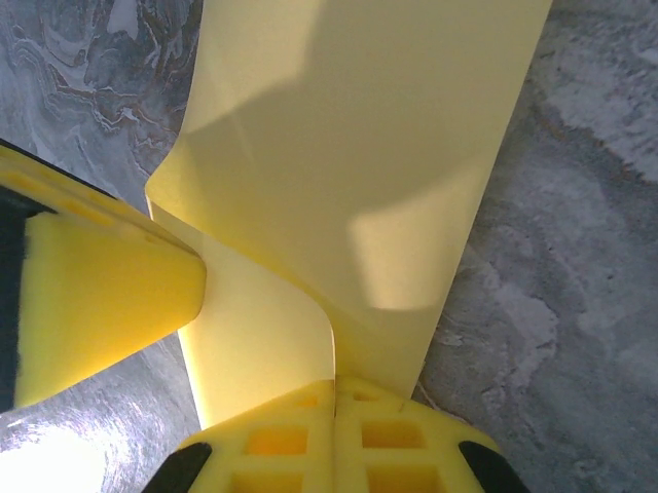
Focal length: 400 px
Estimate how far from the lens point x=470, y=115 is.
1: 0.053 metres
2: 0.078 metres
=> 2
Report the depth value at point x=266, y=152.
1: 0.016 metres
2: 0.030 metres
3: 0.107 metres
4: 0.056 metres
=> 3
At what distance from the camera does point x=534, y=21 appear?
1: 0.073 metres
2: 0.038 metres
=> 1
